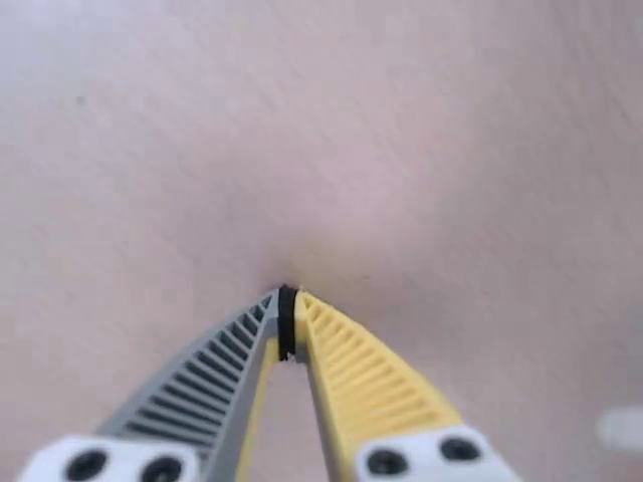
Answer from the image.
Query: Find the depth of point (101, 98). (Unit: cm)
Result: 9.7 centimeters
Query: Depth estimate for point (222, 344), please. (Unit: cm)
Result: 10.0 centimeters
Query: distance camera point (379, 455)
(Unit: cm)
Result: 7.4 centimeters
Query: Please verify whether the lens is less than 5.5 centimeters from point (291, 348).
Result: no
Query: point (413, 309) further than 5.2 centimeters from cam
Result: yes
